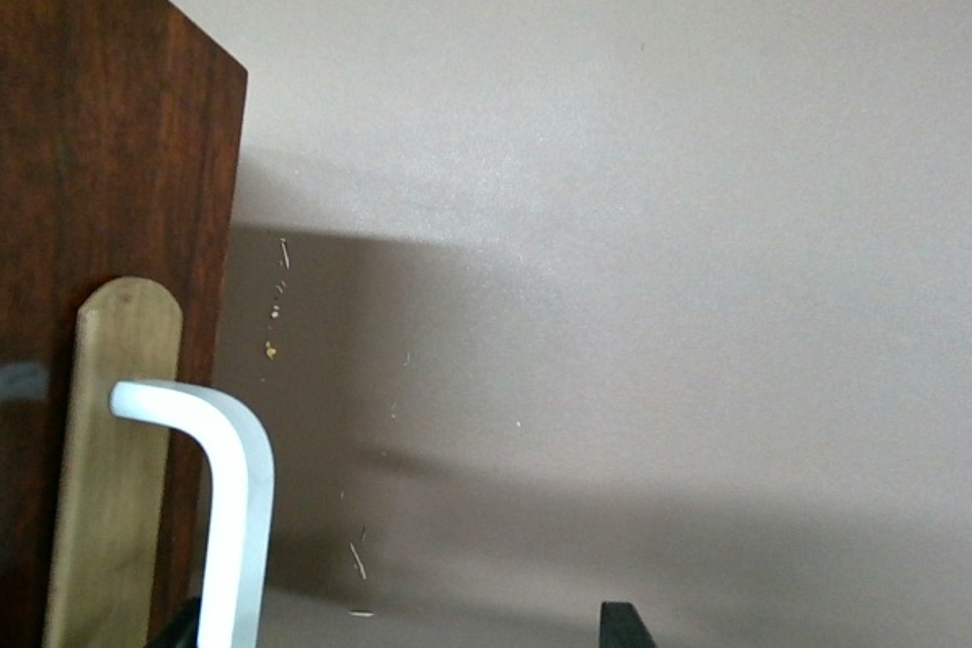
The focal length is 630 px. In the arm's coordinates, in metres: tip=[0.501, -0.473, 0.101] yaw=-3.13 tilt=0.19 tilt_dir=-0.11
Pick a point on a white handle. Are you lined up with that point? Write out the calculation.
White handle: pixel (235, 534)
Spot straight below the gripper: (479, 502)
Gap right in the image ≈ -0.025 m
Gap up in the image ≈ 0.033 m (measured parallel to the ground, though from here the point appears below the landing spot)
Image right, in the arm's axes = (cos(yaw), sin(yaw)) = (cos(-3.13), sin(-3.13)) = (-1.000, -0.012)
Image up, in the arm's axes = (-sin(yaw), cos(yaw)) = (0.012, -1.000)
Move = gap right · image right + gap up · image up = -0.025 · (-1.000, -0.012) + 0.033 · (0.012, -1.000) = (0.025, -0.033) m
Target = tip + move = (0.501, -0.473) + (0.025, -0.033) = (0.526, -0.506) m
Distance to move = √(0.025² + (-0.033)²) = 0.041 m
Lined up (within 0.02 m)? 0.041 ≥ 0.02, so no
